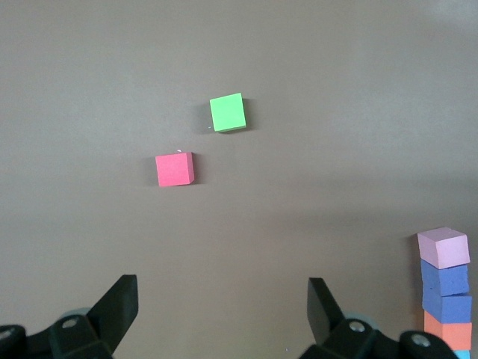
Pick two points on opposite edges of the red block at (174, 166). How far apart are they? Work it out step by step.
True span ≈ 6.1 cm
Opposite edges: (173, 154), (177, 186)
Span in pixels = √((177 - 173)² + (186 - 154)²) = 32 px
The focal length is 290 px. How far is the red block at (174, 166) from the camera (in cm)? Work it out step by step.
Distance = focal length · true span / span in pixels = 290 · 6.1 / 32 = 55.3 cm
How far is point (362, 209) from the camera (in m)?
0.620
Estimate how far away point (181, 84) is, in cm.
59.0
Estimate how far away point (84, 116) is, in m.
0.599
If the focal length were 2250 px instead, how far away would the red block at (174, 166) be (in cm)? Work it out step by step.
Distance = focal length · true span / span in pixels = 2250 · 6.1 / 32 = 428.9 cm
